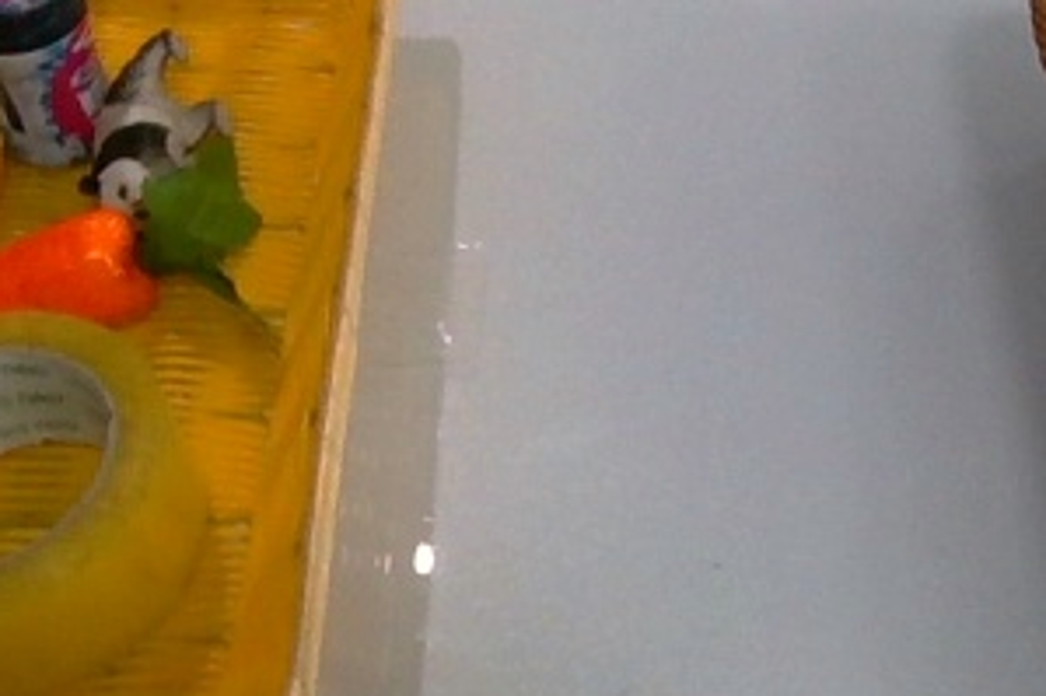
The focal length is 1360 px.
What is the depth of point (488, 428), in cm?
49.0
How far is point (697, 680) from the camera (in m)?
0.432
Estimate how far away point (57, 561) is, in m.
0.386
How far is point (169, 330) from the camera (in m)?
0.501
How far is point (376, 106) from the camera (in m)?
0.496
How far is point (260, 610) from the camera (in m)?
0.402
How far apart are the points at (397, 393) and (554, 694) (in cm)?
12.7
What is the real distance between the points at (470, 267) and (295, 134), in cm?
10.0
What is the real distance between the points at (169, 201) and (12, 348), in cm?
8.8
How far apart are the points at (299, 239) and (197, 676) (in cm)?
17.2
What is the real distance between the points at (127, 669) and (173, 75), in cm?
26.4
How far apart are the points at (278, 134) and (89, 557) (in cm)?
23.2
